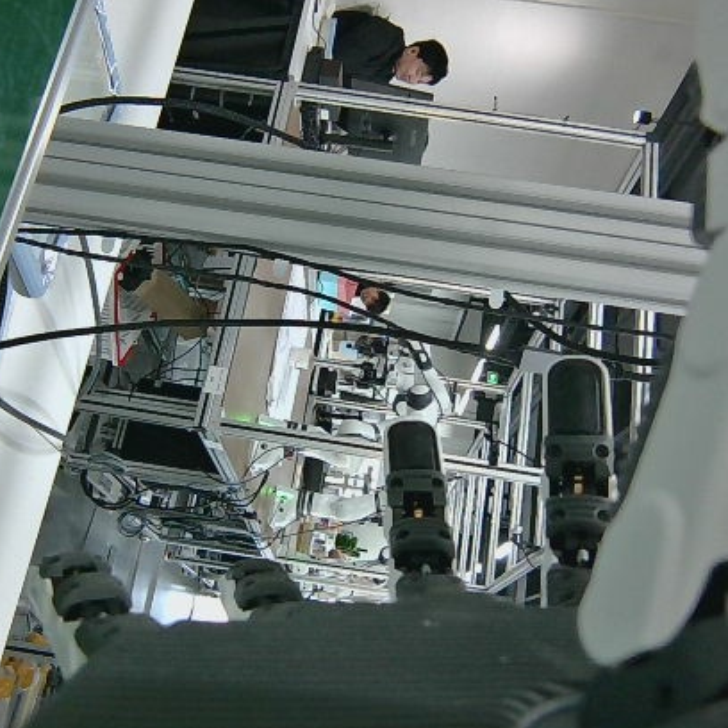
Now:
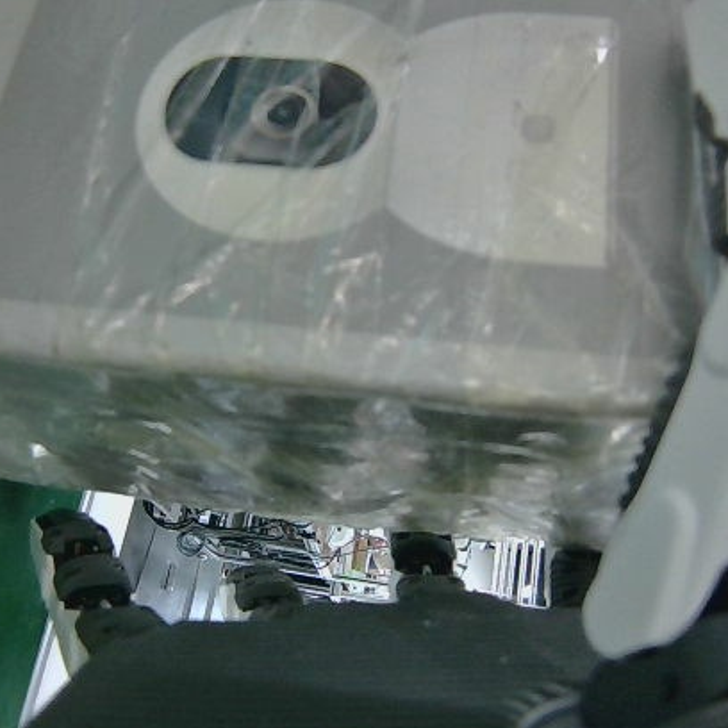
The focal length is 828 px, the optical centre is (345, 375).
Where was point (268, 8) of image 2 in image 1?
out of view
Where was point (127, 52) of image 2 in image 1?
out of view
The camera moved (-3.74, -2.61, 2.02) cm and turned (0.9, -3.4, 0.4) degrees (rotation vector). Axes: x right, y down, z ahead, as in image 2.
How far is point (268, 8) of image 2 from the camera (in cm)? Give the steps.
In image 1: out of view, so can't triangulate
Depth by eye ≈ 15.1 cm
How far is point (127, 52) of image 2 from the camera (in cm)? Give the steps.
In image 1: out of view, so can't triangulate
Depth by eye ≈ 15.1 cm
